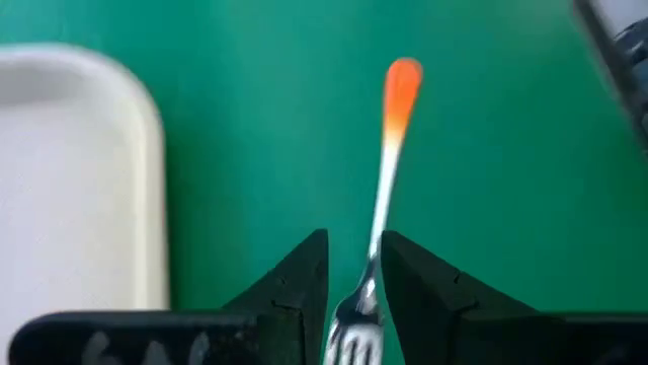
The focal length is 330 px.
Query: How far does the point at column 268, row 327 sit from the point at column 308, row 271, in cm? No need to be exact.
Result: 4
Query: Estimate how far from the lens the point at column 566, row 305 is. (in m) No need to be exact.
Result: 0.19
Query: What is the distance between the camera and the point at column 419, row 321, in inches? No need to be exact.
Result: 3
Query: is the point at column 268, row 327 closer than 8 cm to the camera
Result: yes
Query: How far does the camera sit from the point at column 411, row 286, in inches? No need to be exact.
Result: 3
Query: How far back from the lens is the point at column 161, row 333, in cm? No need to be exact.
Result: 4
